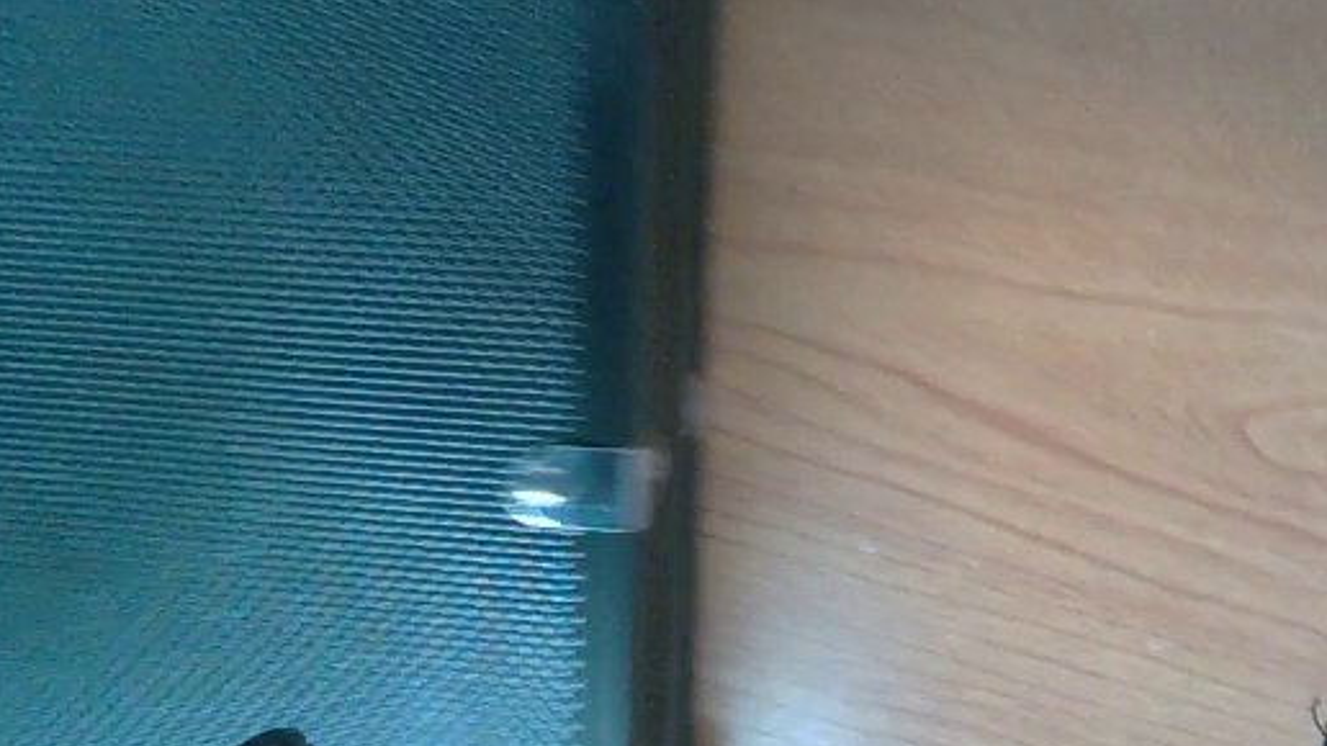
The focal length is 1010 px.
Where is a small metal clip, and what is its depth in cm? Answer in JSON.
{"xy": [585, 490], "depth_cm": 13.3}
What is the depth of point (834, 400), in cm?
18.8
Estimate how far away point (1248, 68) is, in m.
0.17
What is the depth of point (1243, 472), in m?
0.19
